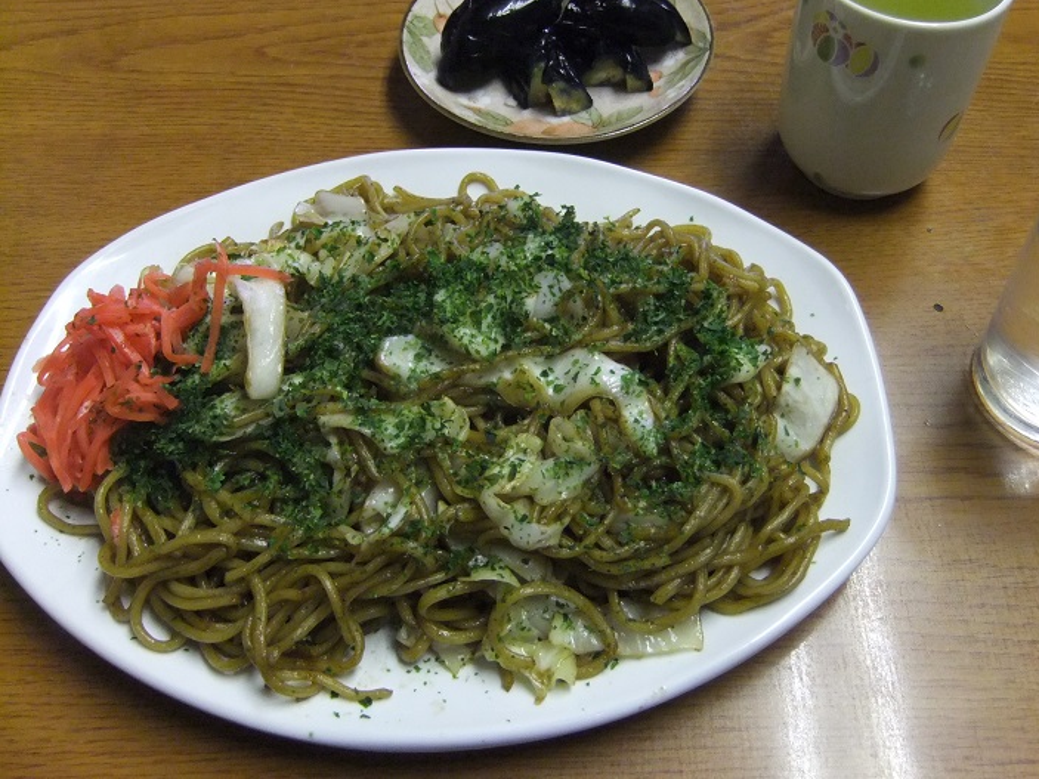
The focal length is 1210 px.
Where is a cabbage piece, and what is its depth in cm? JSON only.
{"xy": [577, 389], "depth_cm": 35.9}
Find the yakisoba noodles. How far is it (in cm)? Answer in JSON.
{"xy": [467, 445], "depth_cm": 35.3}
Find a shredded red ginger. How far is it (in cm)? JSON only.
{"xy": [120, 368], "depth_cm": 35.1}
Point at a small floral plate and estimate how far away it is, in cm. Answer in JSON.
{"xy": [605, 99], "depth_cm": 48.3}
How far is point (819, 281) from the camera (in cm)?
41.0
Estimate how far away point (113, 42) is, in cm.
51.6
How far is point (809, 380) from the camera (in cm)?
37.4
